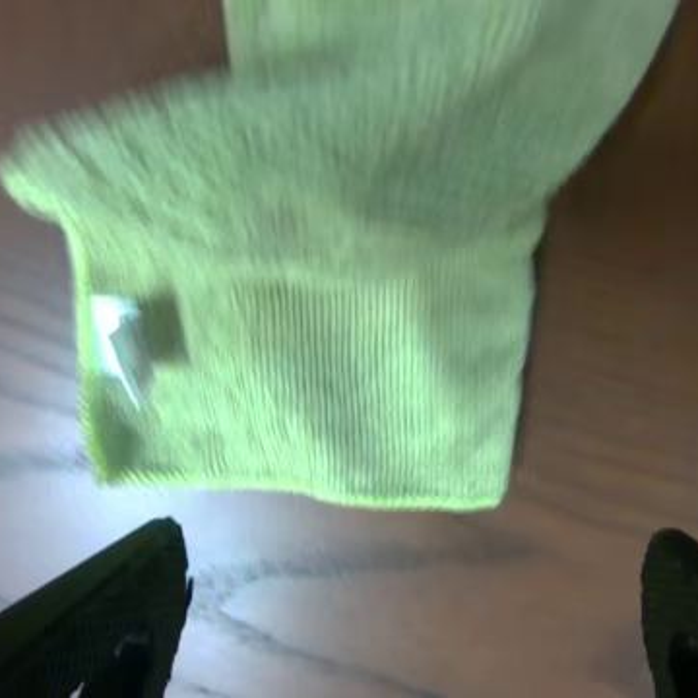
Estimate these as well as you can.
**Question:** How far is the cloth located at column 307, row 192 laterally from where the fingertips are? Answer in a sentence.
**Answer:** Measured left/right from the fingertips, the cloth sits 31mm left.

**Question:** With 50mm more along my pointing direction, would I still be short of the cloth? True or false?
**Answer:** True

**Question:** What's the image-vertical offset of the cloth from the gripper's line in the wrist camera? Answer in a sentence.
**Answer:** In the tool frame, the up-or-down offset from the tool line to the cloth is 36mm up.

